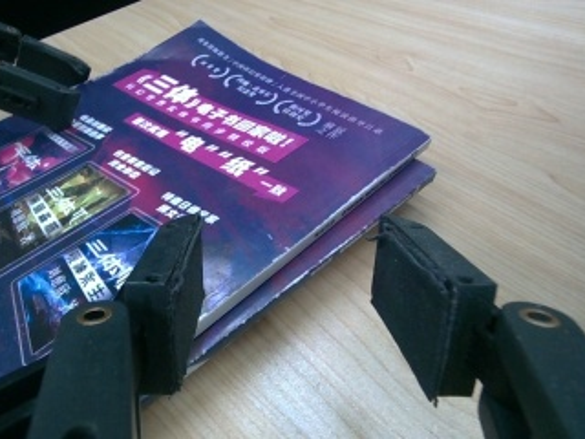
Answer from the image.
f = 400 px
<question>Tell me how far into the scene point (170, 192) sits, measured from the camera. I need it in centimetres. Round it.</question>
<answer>Looks like 17 centimeters.</answer>
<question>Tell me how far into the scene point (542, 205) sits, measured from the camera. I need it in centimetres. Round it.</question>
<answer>Looks like 21 centimeters.</answer>
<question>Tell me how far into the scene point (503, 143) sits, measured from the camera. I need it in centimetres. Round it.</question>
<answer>Looks like 24 centimeters.</answer>
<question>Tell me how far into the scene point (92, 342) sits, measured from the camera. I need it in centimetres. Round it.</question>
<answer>Looks like 6 centimeters.</answer>
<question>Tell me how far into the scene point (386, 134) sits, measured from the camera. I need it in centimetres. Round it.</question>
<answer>Looks like 19 centimeters.</answer>
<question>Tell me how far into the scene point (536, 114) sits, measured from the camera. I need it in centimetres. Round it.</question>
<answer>Looks like 26 centimeters.</answer>
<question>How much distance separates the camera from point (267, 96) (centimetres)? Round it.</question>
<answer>I'd say 22 centimeters.</answer>
